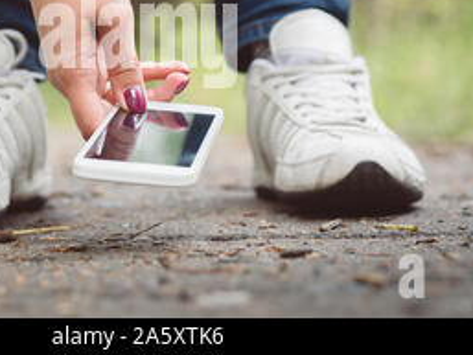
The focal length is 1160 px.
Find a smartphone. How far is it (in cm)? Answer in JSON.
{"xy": [151, 146], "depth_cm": 81.4}
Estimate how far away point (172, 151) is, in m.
0.810
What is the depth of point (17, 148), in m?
0.933
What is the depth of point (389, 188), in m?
0.842
